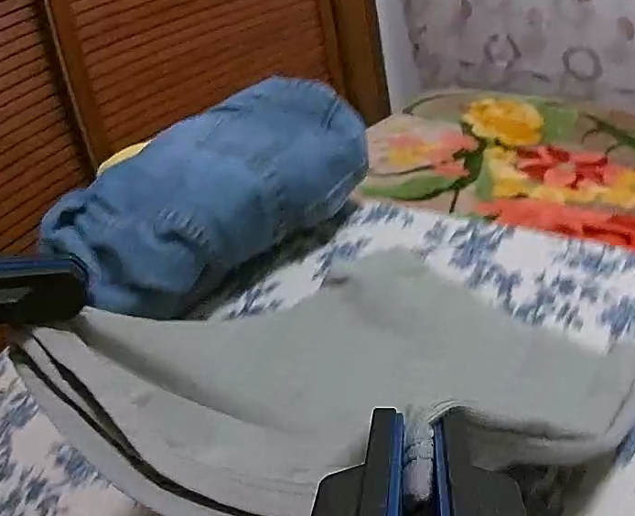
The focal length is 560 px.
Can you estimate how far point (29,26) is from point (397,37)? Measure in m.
1.812
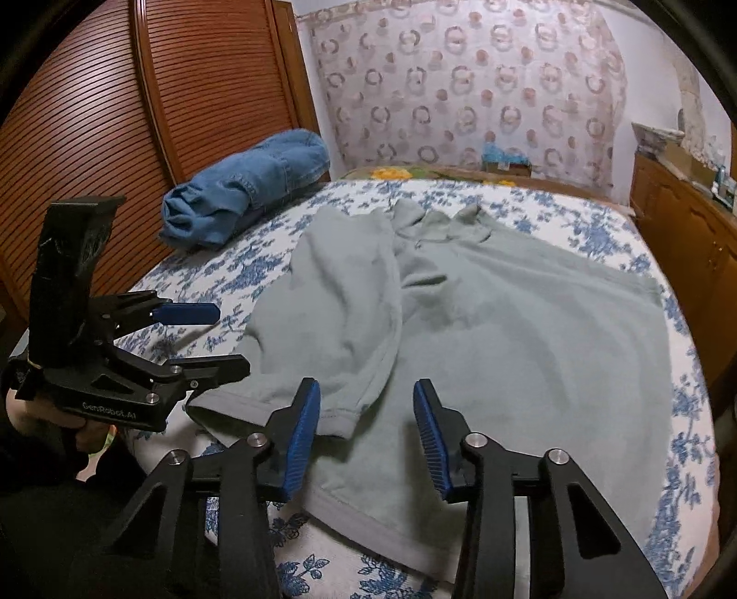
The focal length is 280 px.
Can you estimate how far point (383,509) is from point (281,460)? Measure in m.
0.074
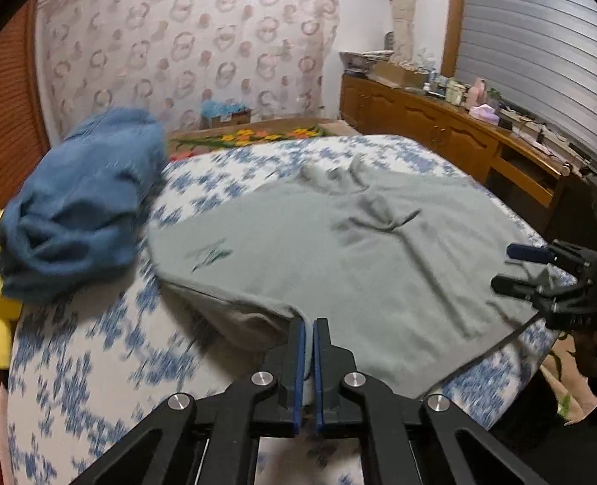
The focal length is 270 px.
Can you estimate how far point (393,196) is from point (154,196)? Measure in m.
0.298
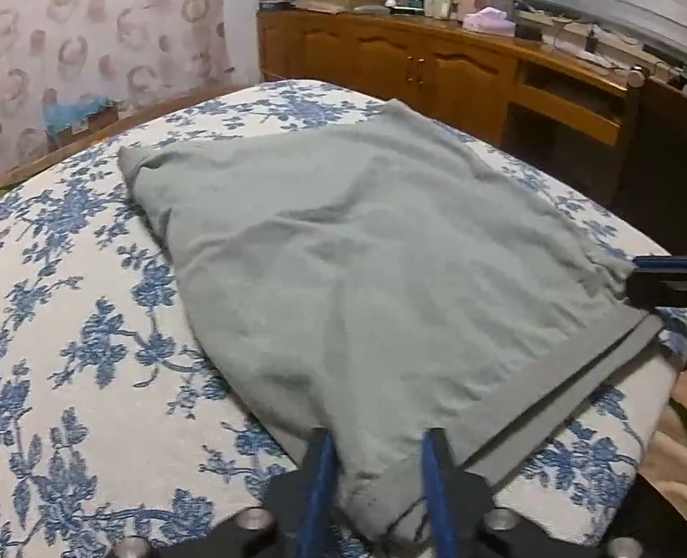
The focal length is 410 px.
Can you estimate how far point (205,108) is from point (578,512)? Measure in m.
0.439
